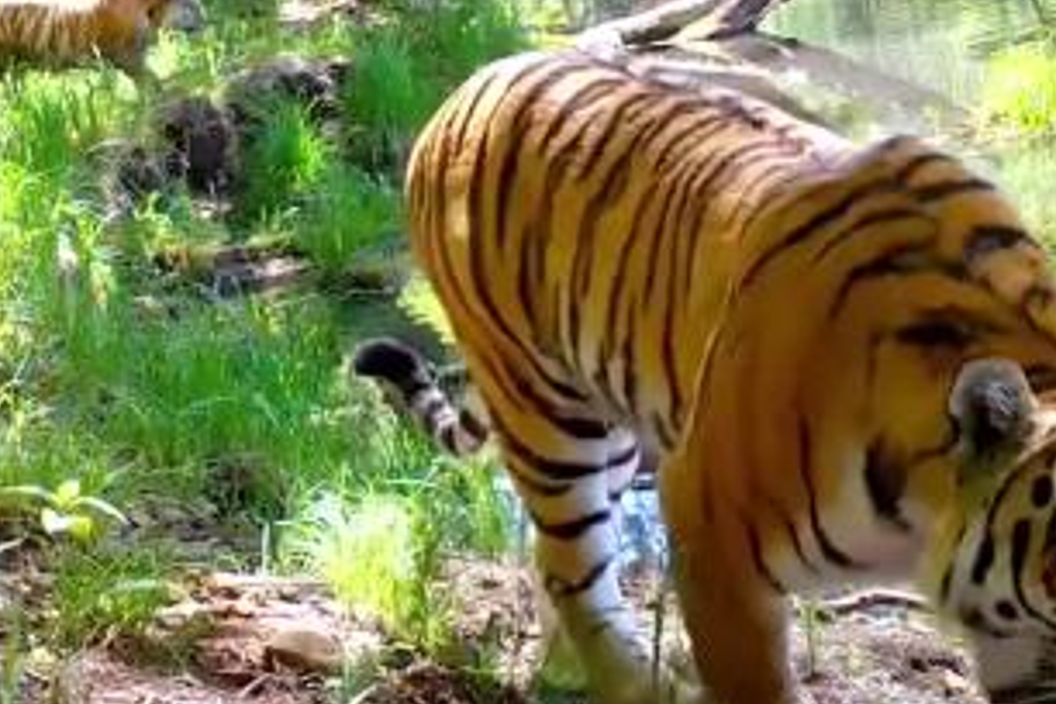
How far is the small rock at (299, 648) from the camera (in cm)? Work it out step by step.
Edge pixels: (265, 646), (343, 653)
Real span ≈ 15.4 cm
Apparent span = sqrt((343 - 265)^2 + (653 - 646)^2) = 78 px
Focal length ≈ 2230 px
Distance from the camera = focal length * real span / apparent span = 2230 * 15.4 / 78 = 440.3 cm
